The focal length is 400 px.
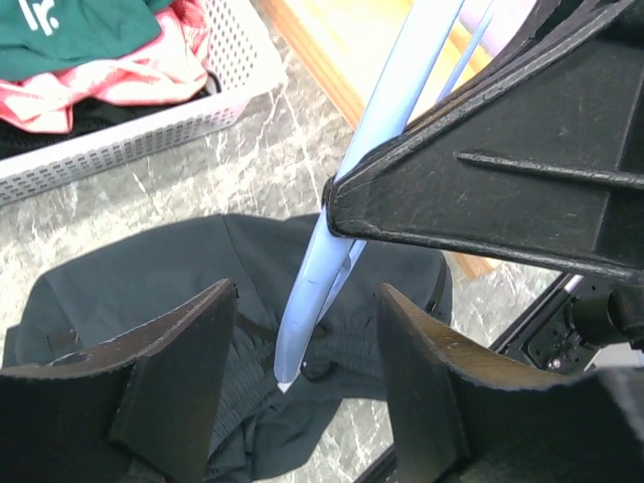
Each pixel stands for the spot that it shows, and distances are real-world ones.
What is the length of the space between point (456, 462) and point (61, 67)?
0.416 meters

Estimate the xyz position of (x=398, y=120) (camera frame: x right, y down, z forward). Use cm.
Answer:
(2.0, -3.1, 10.0)

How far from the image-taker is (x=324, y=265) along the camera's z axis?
0.107 metres

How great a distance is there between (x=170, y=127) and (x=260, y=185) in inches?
4.99

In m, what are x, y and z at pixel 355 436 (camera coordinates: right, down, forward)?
(0.035, 0.193, 0.395)

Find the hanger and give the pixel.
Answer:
[387,111]

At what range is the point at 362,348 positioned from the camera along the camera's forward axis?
1.183ft

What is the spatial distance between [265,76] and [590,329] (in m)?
0.473

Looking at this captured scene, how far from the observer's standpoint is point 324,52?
497mm

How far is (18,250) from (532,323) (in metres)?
0.572

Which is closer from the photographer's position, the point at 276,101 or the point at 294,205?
the point at 294,205

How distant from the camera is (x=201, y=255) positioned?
1.157 ft

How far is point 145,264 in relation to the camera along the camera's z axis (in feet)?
1.127

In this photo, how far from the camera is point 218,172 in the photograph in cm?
45.3

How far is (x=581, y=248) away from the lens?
0.099 metres

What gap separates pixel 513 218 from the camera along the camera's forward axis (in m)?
0.100

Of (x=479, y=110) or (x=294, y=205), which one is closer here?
(x=479, y=110)

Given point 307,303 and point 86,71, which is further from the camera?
point 86,71
